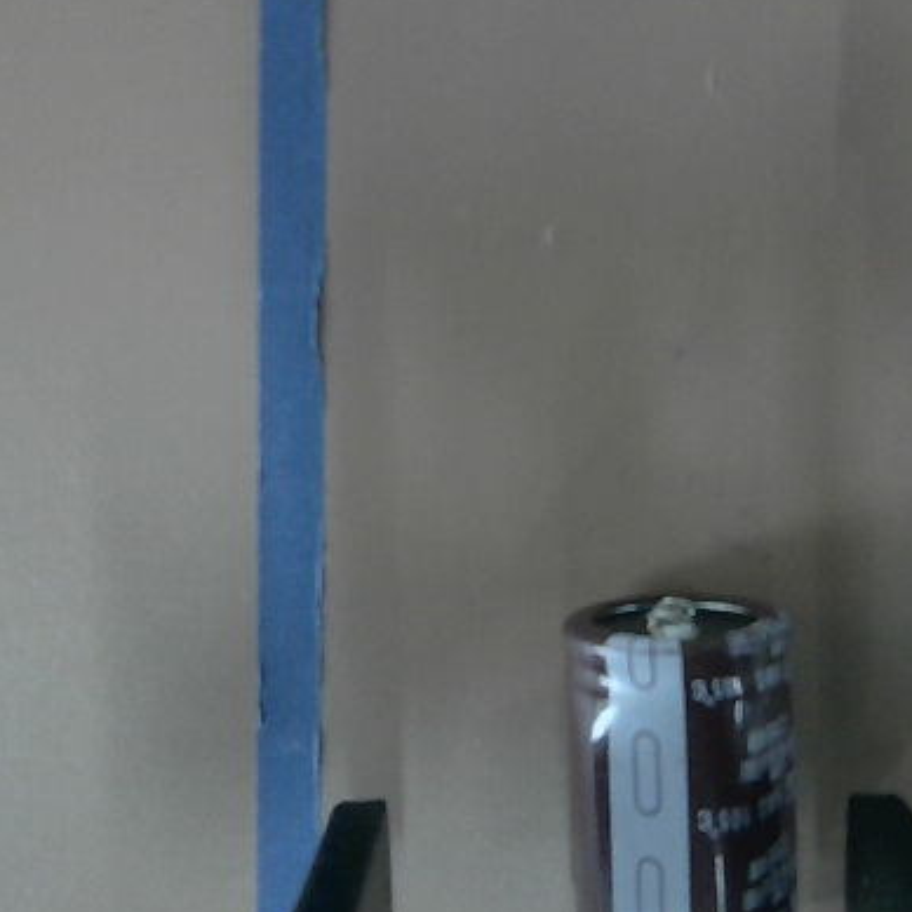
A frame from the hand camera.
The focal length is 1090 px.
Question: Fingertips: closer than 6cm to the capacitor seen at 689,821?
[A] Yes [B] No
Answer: A

